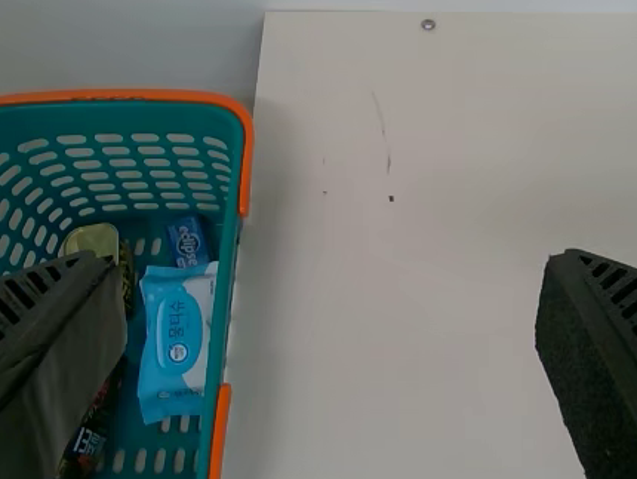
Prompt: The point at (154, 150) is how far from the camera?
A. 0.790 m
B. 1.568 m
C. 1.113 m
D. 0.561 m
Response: D. 0.561 m

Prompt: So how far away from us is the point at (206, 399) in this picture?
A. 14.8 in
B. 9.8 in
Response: A. 14.8 in

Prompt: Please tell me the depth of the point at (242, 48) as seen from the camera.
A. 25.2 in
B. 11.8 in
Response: A. 25.2 in

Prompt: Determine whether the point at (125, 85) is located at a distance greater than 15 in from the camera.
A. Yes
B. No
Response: A. Yes

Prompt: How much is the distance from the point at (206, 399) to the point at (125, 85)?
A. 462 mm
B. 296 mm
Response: A. 462 mm

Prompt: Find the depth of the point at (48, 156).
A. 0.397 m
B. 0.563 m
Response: B. 0.563 m

